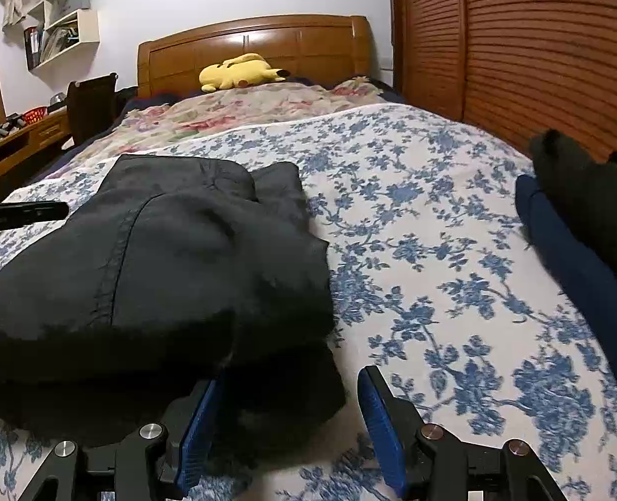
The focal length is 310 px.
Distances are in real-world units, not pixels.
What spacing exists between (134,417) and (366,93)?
156.0 cm

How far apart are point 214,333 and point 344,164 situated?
14.33 inches

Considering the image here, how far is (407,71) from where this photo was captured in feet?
4.264

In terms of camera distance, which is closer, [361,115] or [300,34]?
[361,115]

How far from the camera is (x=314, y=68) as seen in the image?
1.602 m

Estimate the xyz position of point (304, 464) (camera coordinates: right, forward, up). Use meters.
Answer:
(-0.001, 0.112, -0.089)

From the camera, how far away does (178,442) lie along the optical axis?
65mm

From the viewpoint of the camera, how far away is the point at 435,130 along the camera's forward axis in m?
0.506

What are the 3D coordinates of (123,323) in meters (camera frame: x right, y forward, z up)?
(-0.063, 0.094, -0.023)

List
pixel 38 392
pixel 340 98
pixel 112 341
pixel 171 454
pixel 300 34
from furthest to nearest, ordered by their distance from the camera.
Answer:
pixel 300 34
pixel 340 98
pixel 38 392
pixel 112 341
pixel 171 454

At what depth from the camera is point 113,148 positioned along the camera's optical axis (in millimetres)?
875

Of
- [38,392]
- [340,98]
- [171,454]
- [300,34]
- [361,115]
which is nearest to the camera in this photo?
[171,454]

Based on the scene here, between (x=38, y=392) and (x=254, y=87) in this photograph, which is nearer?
(x=38, y=392)

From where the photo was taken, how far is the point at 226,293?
10.7 cm

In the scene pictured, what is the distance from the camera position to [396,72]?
138.1 cm

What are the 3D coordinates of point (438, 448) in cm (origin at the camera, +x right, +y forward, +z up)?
(3.4, 6.4, -4.8)

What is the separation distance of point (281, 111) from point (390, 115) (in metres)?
0.504

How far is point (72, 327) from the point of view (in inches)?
3.55

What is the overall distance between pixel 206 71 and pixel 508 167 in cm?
164.5

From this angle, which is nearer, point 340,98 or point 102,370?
point 102,370

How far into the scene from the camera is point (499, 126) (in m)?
0.684

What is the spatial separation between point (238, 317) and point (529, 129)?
0.763 meters

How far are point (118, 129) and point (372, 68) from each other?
1410mm
